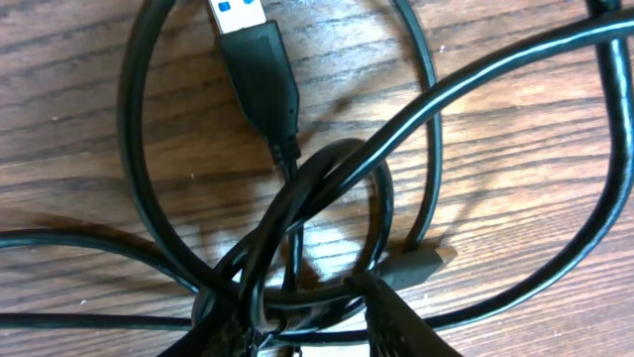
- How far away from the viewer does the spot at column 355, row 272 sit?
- 12.0 centimetres
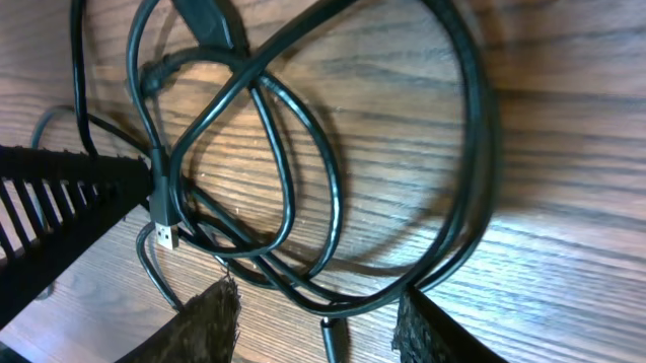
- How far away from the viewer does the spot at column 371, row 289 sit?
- 13.6 centimetres
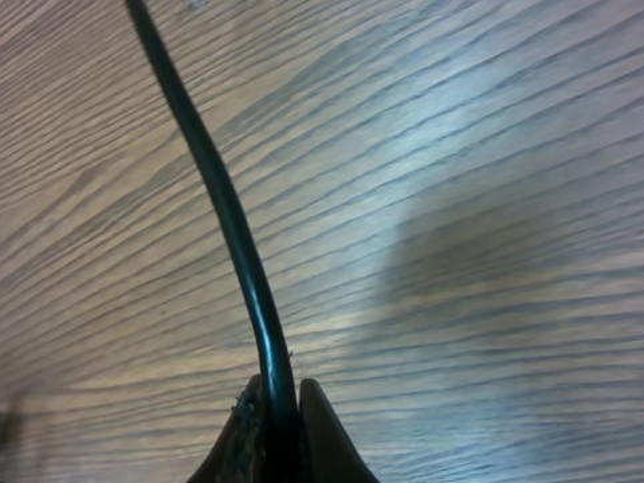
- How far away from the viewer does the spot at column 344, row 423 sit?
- 21.8 centimetres
